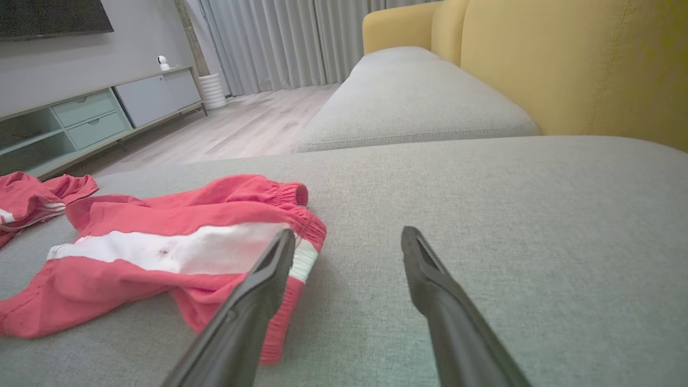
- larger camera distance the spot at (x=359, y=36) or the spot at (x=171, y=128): spot at (x=359, y=36)
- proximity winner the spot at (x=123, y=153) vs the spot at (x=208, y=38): spot at (x=123, y=153)
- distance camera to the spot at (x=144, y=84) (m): 2.1
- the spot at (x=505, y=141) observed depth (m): 0.4
